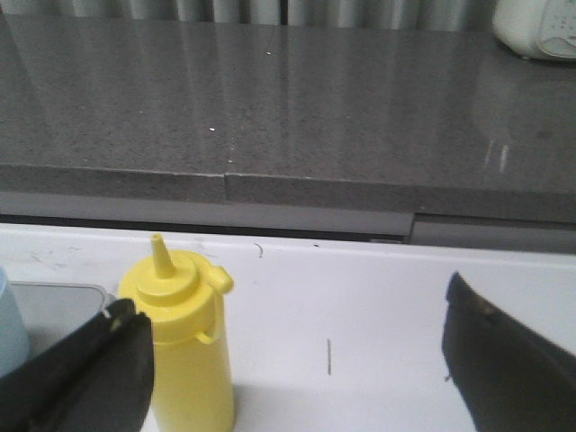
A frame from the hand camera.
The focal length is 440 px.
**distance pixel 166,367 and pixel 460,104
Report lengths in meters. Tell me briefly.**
The actual distance between pixel 166,367 and pixel 460,104 is close to 0.568 meters.

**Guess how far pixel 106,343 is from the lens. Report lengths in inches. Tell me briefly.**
Relative to the camera, pixel 106,343 sits at a depth of 3.6 inches.

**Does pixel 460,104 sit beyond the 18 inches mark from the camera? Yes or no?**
Yes.

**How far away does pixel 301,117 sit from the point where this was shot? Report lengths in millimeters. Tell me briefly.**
Pixel 301,117 is at a depth of 618 millimeters.

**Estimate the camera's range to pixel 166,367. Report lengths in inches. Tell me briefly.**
In this image, the depth of pixel 166,367 is roughly 10.8 inches.

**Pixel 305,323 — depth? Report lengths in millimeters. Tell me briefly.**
Relative to the camera, pixel 305,323 sits at a depth of 452 millimeters.

